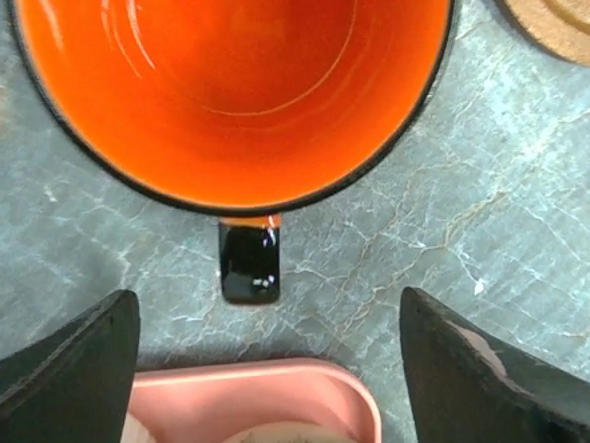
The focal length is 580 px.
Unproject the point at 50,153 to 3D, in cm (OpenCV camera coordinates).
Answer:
(-9.1, -2.5, 21.0)

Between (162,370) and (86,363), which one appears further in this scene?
(162,370)

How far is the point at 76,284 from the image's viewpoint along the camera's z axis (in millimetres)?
229

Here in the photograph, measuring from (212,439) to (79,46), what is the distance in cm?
19.3

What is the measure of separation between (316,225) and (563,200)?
9.8 centimetres

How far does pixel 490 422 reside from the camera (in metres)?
0.088

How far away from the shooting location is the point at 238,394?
24.9 centimetres

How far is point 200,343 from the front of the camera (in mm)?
242

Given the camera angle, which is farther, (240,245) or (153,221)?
(153,221)

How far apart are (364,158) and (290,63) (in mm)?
81

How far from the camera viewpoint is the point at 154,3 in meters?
0.179

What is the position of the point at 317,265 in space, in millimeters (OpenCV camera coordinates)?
(9, 18, 234)

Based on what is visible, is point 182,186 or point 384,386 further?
point 384,386

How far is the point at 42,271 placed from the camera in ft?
0.741

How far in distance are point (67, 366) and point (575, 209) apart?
0.205 metres

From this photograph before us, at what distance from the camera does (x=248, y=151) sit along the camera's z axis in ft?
0.466

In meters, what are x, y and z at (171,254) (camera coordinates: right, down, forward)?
(-0.049, 0.013, 0.227)

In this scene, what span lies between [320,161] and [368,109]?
0.055 ft

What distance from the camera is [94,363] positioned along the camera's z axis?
0.364ft

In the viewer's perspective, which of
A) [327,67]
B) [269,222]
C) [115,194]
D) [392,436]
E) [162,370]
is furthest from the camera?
[392,436]

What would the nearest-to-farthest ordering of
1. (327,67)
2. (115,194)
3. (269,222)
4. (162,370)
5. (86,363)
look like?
(86,363)
(269,222)
(327,67)
(115,194)
(162,370)

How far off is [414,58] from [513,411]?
0.075 metres

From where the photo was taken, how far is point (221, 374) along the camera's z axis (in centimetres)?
23.2
